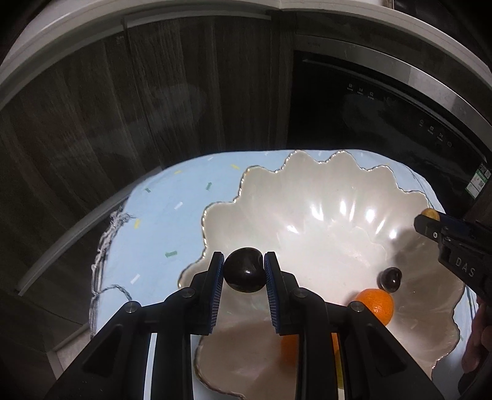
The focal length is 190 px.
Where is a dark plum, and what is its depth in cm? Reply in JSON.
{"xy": [244, 274], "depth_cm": 10.4}
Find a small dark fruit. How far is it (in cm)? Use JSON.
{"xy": [391, 278], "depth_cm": 14.0}
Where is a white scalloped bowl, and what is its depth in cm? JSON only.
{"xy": [323, 185], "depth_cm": 20.8}
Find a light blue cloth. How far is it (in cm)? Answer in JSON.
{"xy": [172, 215], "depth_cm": 23.7}
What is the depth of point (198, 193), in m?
0.262
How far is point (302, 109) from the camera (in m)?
0.478
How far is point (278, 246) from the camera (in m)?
0.196
